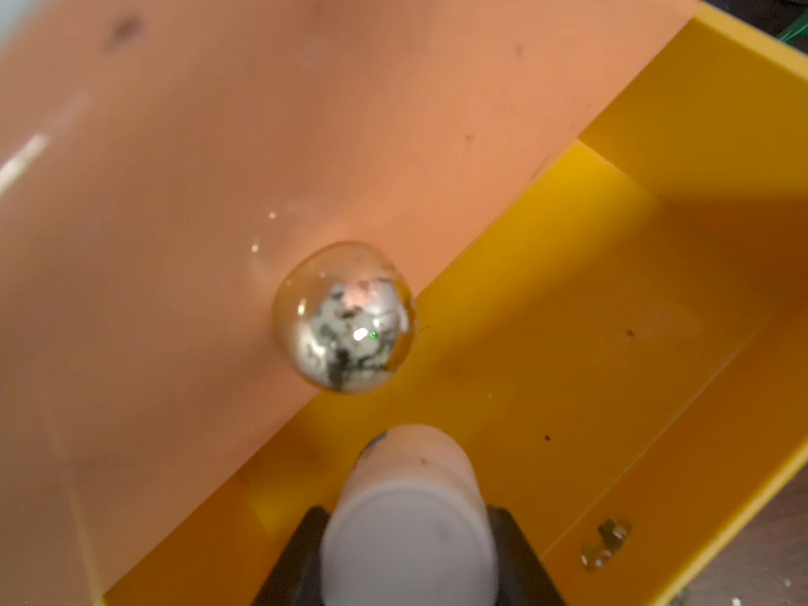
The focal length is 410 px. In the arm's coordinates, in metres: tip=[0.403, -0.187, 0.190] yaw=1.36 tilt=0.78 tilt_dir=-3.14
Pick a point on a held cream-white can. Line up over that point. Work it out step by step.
Held cream-white can: pixel (403, 473)
Spot straight below the gripper: (403, 517)
Gap right in the picture ≈ 0.005 m
Gap up in the picture ≈ 0.011 m
Picture right, in the arm's axes = (cos(yaw), sin(yaw)) = (cos(1.36), sin(1.36)) = (0.209, 0.978)
Picture up, in the arm's axes = (-sin(yaw), cos(yaw)) = (-0.978, 0.209)
Move = gap right * picture right + gap up * picture up = 0.005 * (0.209, 0.978) + 0.011 * (-0.978, 0.209) = (-0.010, 0.007) m
Target = tip + move = (0.403, -0.187) + (-0.010, 0.007) = (0.393, -0.180) m
Length of the move = sqrt((-0.010)^2 + 0.007^2) = 0.012 m
Lined up before moving (within 0.02 m)? 0.012 < 0.02, so yes
